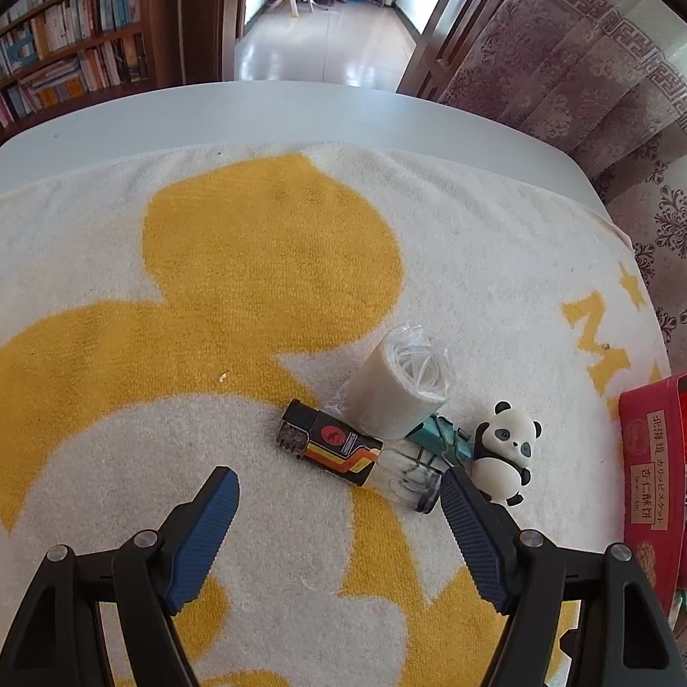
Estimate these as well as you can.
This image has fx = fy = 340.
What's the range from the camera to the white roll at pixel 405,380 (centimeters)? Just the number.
12.2
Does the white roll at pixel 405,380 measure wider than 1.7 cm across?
Yes
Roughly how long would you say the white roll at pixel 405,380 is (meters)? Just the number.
0.051
